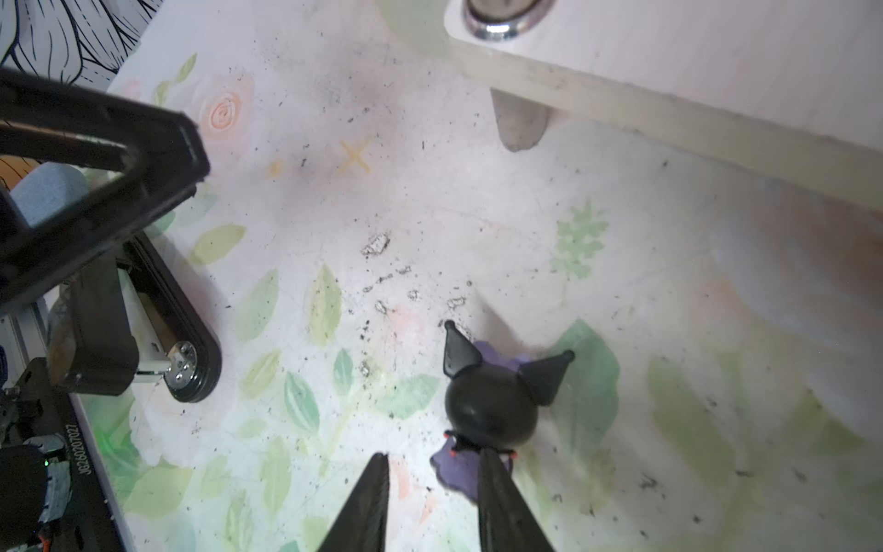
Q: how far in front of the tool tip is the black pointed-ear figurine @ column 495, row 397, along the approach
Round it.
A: 0.02 m from the fingertips.
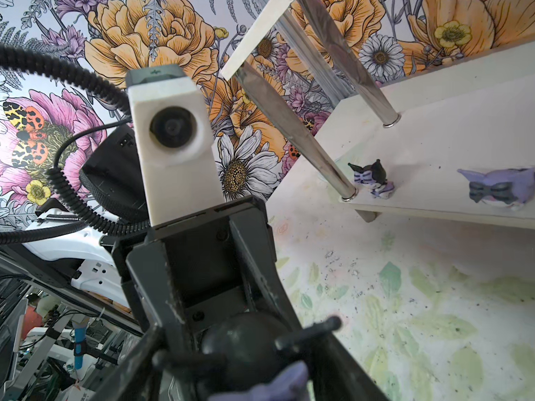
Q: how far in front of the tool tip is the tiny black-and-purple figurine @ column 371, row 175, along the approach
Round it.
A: 0.25 m from the fingertips.
